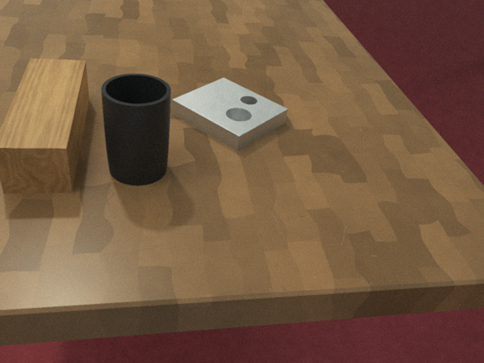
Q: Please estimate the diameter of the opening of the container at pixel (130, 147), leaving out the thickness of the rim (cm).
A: 3.9 cm.
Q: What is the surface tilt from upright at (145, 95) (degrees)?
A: 0°.
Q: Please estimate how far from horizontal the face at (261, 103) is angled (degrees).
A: 0°.
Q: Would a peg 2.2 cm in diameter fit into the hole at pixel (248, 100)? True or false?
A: False.
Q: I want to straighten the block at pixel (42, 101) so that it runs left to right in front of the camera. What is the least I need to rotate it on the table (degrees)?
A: 81°.
